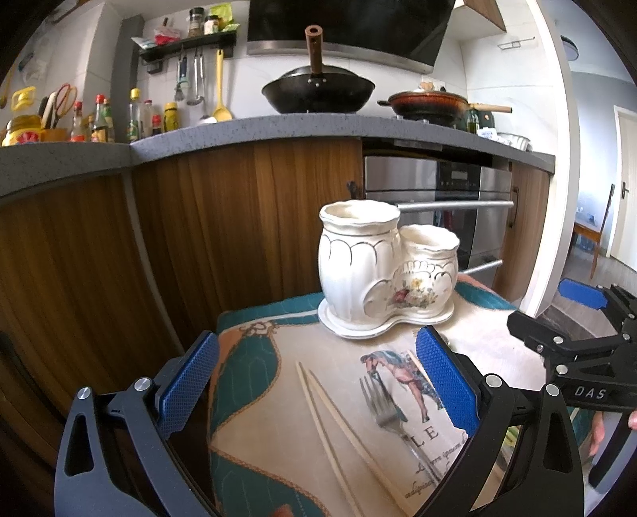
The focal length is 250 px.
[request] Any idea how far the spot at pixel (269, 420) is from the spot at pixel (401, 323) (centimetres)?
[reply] about 20.7 centimeters
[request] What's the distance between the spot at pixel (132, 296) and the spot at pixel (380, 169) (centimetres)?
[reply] about 54.4 centimeters
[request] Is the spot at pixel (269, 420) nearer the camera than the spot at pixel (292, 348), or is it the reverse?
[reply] the spot at pixel (269, 420)
